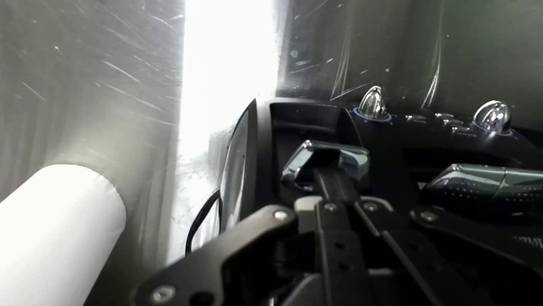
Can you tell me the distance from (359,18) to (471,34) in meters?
0.090

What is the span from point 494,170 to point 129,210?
0.937ft

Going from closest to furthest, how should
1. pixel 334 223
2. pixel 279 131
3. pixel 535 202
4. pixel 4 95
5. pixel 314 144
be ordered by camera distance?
pixel 334 223 → pixel 314 144 → pixel 535 202 → pixel 279 131 → pixel 4 95

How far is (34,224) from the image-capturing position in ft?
0.743

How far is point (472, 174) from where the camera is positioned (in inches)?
7.36

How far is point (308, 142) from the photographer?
7.12 inches

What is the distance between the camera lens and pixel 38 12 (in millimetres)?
252

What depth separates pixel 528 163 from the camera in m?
0.225

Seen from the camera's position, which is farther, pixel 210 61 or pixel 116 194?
pixel 116 194

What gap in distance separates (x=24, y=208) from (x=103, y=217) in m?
0.056

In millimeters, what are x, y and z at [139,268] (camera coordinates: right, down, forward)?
(-132, 115, 351)

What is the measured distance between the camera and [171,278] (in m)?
0.090

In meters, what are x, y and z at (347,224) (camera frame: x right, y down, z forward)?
(0.025, 0.023, 0.114)

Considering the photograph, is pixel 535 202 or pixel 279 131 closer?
pixel 535 202

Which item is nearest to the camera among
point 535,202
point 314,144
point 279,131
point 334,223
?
point 334,223

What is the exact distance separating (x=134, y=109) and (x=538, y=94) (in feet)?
1.107

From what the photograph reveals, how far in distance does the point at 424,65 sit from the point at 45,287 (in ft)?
0.999

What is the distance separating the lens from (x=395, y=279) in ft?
0.308

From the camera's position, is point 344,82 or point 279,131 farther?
point 344,82

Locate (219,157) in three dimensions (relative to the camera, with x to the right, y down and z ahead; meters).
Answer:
(-0.046, 0.004, 0.307)

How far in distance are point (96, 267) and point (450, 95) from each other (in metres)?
0.309

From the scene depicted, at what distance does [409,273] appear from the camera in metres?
0.088

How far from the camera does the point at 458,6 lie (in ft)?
0.877
